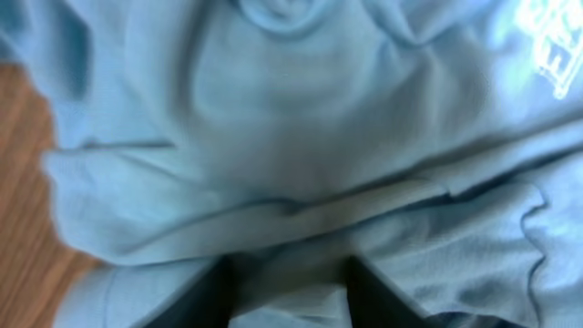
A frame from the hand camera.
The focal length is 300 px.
Comparing the point at (428, 240) and the point at (95, 259), the more distant object is the point at (95, 259).
Taking depth into account, the point at (95, 259) and the point at (428, 240) are 13.8cm apart.
The camera is separated from the point at (50, 134) by 12.2cm.
From where the picture was taken, the point at (29, 194) is about 12.6cm away.
The point at (468, 242) is at a depth of 10.5cm.
